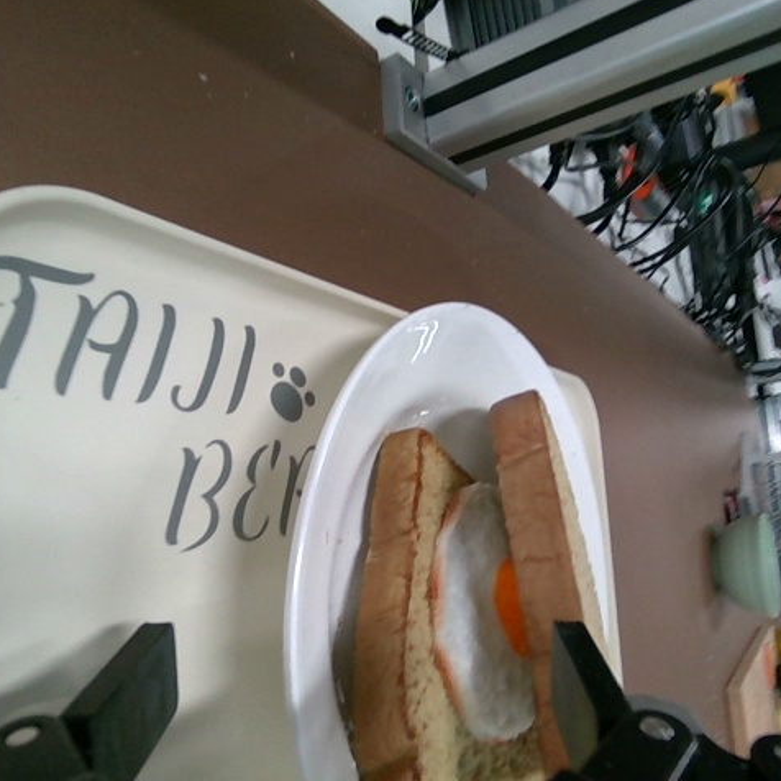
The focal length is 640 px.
Query: Judging by the image, how wide do you think the egg is?
Result: Something like 27 mm.
Query: Please estimate the real-world length of the egg, taking its longest visible dimension.
Result: Around 80 mm long.
